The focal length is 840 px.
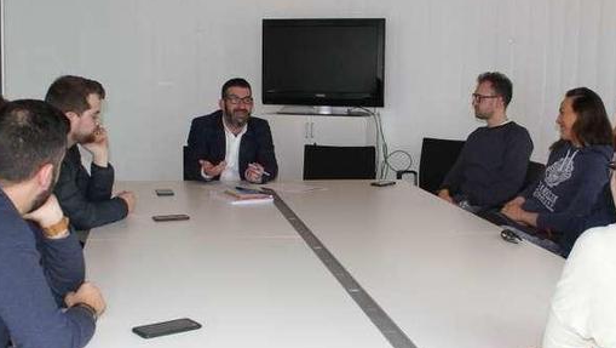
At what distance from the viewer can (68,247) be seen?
7.71ft

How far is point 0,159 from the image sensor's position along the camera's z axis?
199 centimetres

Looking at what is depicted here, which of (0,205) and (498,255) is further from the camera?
(498,255)

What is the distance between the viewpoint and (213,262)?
2889 millimetres

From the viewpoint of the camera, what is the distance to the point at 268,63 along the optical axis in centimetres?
678

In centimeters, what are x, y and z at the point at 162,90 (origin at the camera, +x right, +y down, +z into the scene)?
(-120, -69, 704)

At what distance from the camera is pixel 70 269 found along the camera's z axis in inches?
92.9

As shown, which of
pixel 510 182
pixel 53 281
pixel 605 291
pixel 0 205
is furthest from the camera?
pixel 510 182

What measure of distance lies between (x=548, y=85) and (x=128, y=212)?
3.83 m

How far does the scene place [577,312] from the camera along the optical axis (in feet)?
5.40

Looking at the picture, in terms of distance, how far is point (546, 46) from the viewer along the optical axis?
647 cm

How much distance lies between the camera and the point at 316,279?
2.66 meters

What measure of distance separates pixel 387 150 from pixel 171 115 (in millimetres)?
1829

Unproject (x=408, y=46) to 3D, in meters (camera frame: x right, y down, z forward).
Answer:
(0.83, -1.04, 6.91)

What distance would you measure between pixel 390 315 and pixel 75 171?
6.31ft

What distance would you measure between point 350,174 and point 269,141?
83cm

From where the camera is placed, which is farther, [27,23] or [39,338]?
[27,23]

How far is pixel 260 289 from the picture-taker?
2532mm

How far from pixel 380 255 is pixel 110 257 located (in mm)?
953

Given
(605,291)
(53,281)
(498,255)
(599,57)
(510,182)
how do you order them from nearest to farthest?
(605,291) → (53,281) → (498,255) → (510,182) → (599,57)

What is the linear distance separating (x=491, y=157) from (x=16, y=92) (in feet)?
13.0

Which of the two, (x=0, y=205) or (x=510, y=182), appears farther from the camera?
(x=510, y=182)

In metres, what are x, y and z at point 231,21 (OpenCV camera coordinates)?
(-0.62, -1.25, 6.98)
